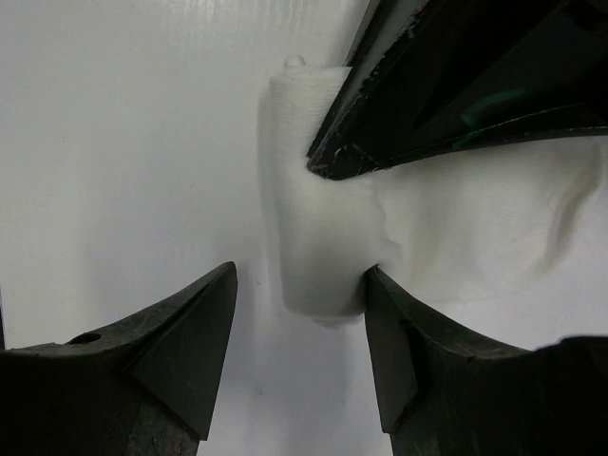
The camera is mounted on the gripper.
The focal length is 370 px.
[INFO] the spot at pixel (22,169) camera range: 15 centimeters
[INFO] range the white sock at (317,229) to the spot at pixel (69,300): 12 centimeters
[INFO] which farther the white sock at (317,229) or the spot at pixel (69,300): The spot at pixel (69,300)
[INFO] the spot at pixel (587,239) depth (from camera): 17 centimeters
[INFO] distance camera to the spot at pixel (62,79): 14 centimeters
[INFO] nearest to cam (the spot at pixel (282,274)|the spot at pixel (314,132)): The spot at pixel (314,132)
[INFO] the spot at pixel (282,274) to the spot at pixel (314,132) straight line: 6 centimeters
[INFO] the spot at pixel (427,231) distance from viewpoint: 16 centimeters
